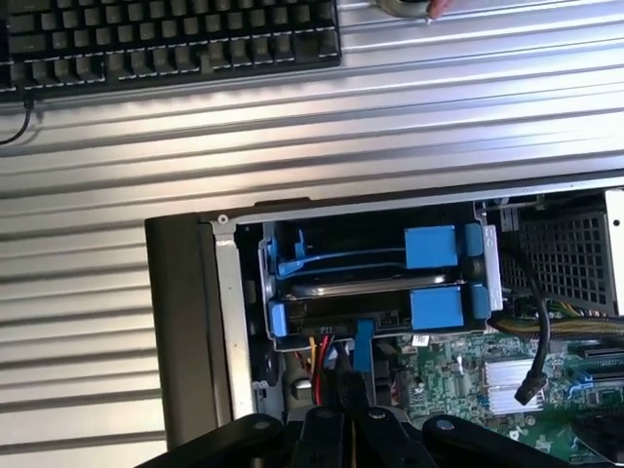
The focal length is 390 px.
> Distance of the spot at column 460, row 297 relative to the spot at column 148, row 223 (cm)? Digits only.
16.4
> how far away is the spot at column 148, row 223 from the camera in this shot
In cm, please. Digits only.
19.1
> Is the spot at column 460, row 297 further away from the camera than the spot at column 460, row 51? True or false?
False
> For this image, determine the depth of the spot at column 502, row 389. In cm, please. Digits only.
32.4
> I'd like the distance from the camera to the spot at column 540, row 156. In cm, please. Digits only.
36.0
